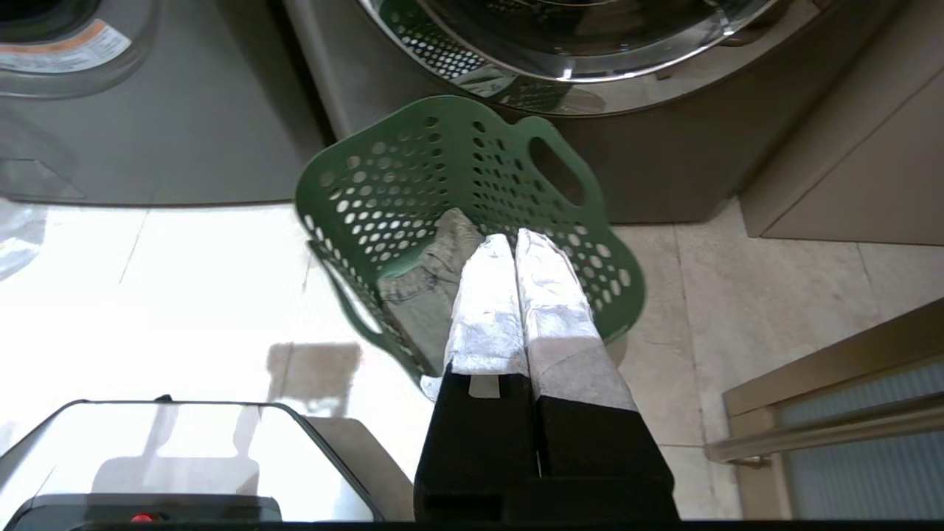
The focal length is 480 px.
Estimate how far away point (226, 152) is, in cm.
76.7
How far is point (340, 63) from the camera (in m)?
0.591
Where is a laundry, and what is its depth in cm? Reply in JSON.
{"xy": [428, 288], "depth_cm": 79.5}
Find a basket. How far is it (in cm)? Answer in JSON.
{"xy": [442, 162], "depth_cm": 71.5}
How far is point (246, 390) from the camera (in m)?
0.766
